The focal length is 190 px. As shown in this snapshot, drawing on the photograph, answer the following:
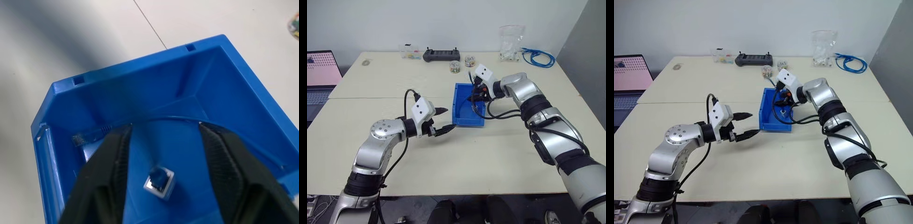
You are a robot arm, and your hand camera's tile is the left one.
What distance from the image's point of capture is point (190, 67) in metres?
0.179

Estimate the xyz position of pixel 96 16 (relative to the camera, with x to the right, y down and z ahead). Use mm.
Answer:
(-85, -161, 306)

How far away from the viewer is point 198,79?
0.687ft

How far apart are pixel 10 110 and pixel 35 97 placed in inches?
1.25

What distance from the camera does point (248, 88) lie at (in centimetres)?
15.3

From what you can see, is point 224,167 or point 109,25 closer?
point 224,167

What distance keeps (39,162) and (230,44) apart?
18.9 centimetres

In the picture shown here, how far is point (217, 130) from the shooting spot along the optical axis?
0.081 metres

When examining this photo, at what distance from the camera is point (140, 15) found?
31.4cm

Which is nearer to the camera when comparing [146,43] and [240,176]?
[240,176]

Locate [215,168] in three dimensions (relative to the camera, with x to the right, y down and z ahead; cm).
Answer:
(3.0, 2.5, 8.0)

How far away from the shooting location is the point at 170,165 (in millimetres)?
205

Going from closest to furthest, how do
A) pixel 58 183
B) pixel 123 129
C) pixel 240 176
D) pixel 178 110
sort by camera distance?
pixel 240 176, pixel 123 129, pixel 58 183, pixel 178 110

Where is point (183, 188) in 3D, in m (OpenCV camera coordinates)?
(0.038, 0.081, 0.194)

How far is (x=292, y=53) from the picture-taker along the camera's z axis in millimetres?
296

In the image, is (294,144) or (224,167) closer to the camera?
(224,167)

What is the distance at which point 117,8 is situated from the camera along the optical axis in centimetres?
31.8

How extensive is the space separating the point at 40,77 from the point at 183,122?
0.673 ft

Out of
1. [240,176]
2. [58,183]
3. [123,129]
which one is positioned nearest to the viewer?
[240,176]

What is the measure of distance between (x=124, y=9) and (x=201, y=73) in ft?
0.677

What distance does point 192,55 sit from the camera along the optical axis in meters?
0.163
